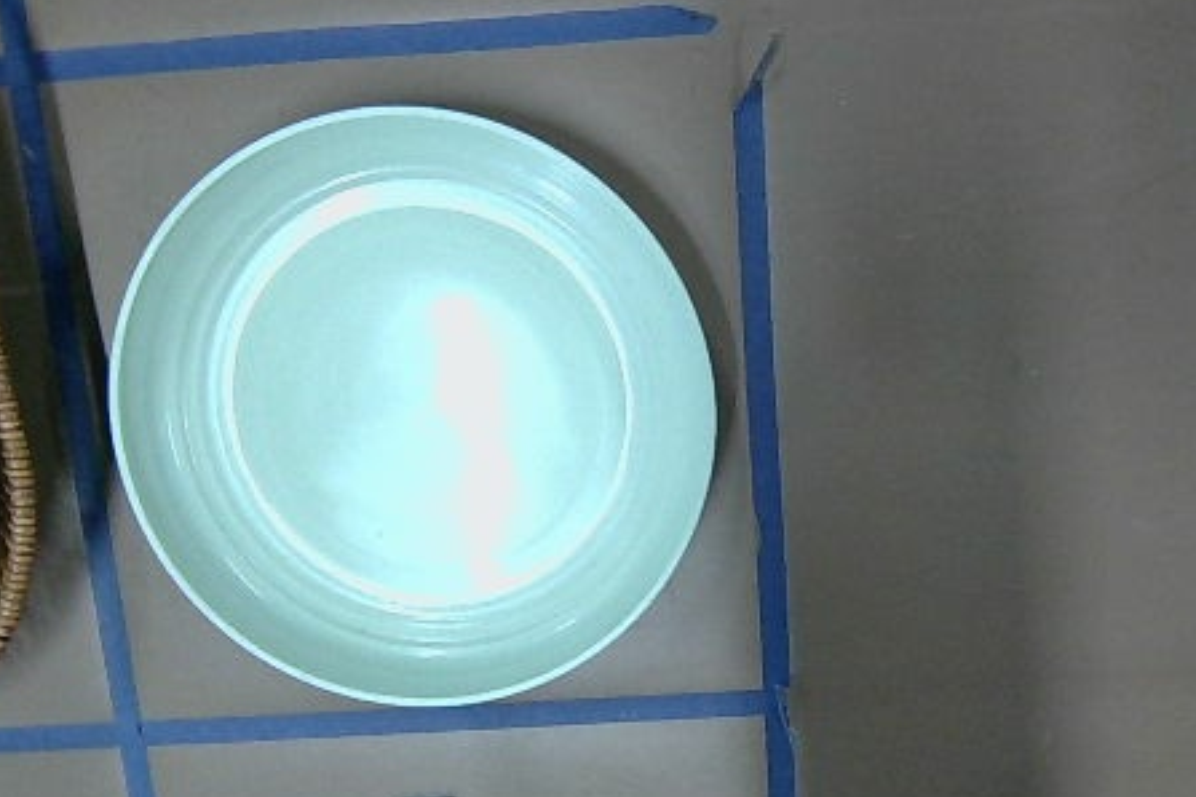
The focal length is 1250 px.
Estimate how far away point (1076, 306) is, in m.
0.42
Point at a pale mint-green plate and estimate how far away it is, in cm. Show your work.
Position in the image: (416, 394)
Opposite edges: (111, 405), (713, 405)
Size in pixels = 713 - 111 = 602 px
Physical size: about 19.4 cm
Distance = focal length * physical size / size in pixels = 1250 * 19.4 / 602 = 40.3 cm
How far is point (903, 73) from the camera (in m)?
0.40
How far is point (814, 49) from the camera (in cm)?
40.2
